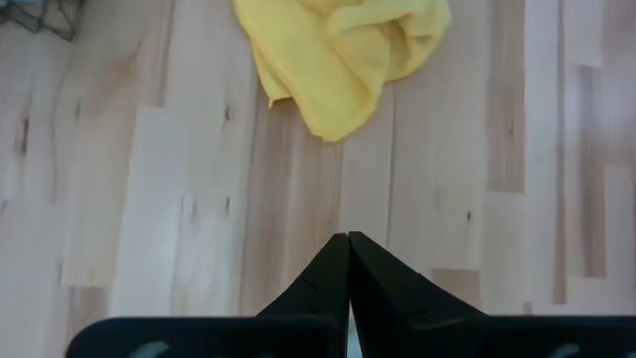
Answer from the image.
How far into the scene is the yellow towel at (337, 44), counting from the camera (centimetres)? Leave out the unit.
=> 29.9
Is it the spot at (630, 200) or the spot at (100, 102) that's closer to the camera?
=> spot at (100, 102)
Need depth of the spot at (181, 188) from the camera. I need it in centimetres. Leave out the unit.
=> 28.1
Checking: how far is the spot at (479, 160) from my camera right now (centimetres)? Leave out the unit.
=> 32.6
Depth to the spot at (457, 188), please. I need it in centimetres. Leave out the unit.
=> 31.8
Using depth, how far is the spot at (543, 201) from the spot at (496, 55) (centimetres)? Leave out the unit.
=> 14.8
